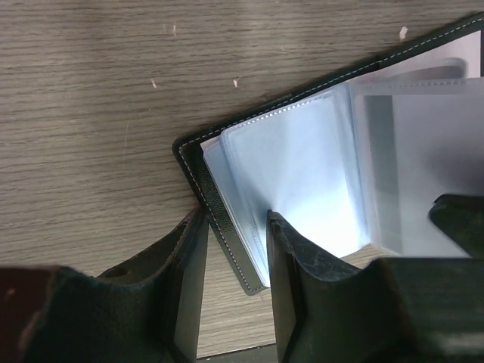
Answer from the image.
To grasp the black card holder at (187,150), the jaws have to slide left.
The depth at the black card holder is 14 centimetres.
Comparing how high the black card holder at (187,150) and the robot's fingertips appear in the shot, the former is higher.
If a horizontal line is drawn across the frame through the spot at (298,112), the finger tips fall below it.
